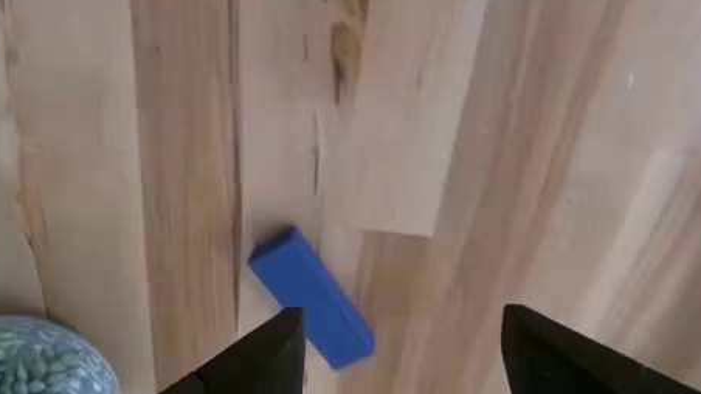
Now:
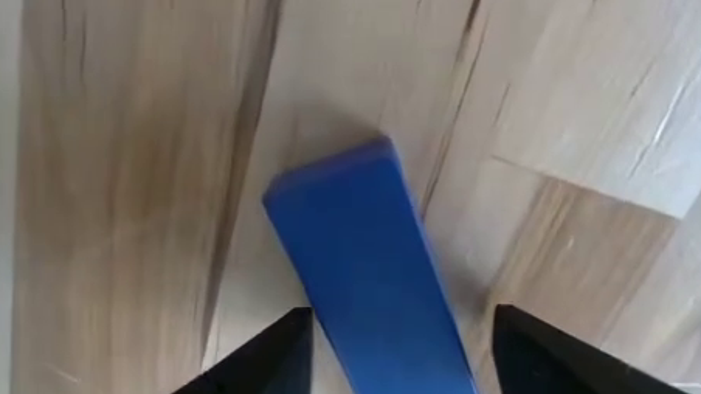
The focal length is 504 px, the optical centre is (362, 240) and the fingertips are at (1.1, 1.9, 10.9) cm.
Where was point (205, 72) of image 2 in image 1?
[215, 214]
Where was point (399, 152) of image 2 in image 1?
[301, 230]
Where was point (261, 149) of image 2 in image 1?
[245, 239]
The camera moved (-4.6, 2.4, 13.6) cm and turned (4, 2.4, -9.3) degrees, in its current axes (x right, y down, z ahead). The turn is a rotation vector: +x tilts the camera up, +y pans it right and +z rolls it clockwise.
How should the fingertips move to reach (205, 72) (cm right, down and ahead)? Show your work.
Match in image 1: (215, 214)
Lens distortion: small
With the camera's turn undone = (215, 214) rotated by (-4, -2.4, 9.3) degrees = (196, 224)
Disparity in y = 224 - 72 = 152 px
Pixels from centre = 224 - 240 = -16 px
Depth = (focal length * move down - pixels from centre * move ahead) / disparity = (504 * 2.4 - (-16) * 13.6) / 152 = (1209.6 - (-217.6)) / 152 = 1427.2 / 152 = 9.4 cm
Right of the camera = (x - centre x) * depth / focal length = (205 - 362) * 9.4 / 504 = -2.9 cm
Down from the camera = (y - centre y) * depth / focal length = (72 - 240) * 9.4 / 504 = -3.1 cm
From the fingertips = (right, down, depth) - fingertips = (-2.9, -3.1, 9.4) - (1.1, 1.9, 10.9) = (-4.0, -5.0, -1.5) cm
Between the fingers? no
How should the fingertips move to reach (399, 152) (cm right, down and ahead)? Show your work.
Match in image 1: (301, 230)
Lens distortion: small
With the camera's turn undone = (301, 230) rotated by (-4, -2.4, 9.3) degrees = (279, 254)
Disparity in x = 279 - 399 = -120 px
Pixels from centre = 279 - 362 = -83 px
Depth = (focal length * move right - pixels from centre * move ahead) / disparity = (504 * (-4.6) - (-83) * 13.6) / (-120) = (-2318.4 - (-1128.8)) / (-120) = -1189.6 / (-120) = 9.9 cm
Right of the camera = (x - centre x) * depth / focal length = (399 - 362) * 9.9 / 504 = 0.7 cm
Down from the camera = (y - centre y) * depth / focal length = (152 - 240) * 9.9 / 504 = -1.7 cm
From the fingertips = (right, down, depth) - fingertips = (0.7, -1.7, 9.9) - (1.1, 1.9, 10.9) = (-0.4, -3.6, -1.0) cm
Between the fingers? no
